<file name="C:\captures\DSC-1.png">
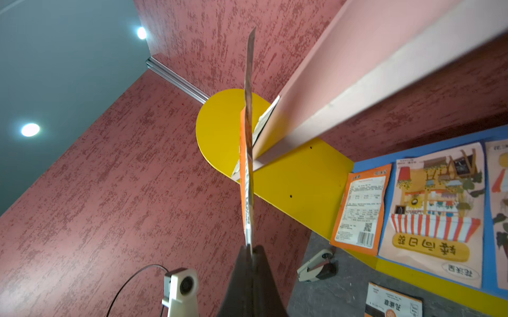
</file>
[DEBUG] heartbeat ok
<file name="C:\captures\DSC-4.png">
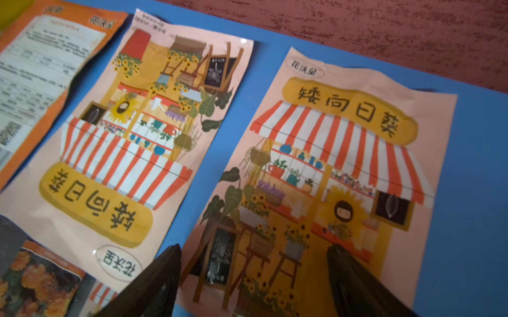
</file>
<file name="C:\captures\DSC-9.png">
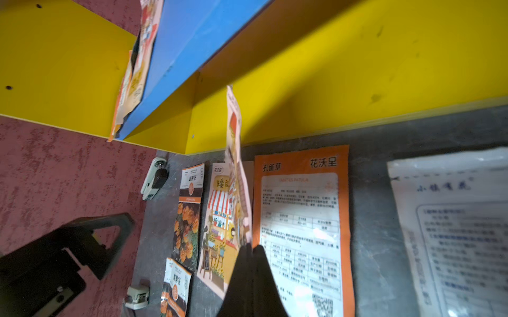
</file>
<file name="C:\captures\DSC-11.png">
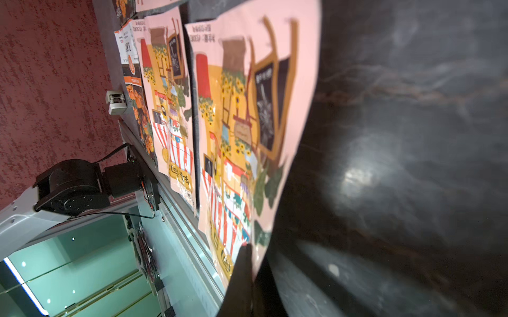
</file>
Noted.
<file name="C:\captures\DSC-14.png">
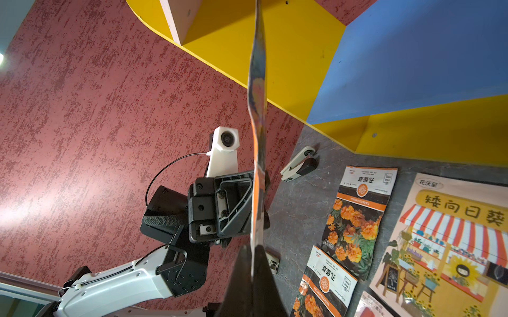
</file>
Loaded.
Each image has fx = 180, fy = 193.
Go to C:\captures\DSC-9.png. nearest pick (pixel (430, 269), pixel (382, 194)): pixel (430, 269)
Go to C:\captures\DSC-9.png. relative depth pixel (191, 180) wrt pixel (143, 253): -0.165m
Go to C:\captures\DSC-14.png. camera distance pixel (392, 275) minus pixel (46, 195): -0.314m
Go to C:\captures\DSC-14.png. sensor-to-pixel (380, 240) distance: 0.277m
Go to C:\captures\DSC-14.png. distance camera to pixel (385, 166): 0.319m
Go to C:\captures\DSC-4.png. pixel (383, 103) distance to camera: 0.117m
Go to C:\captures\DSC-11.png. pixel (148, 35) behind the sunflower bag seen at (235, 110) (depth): 0.074m
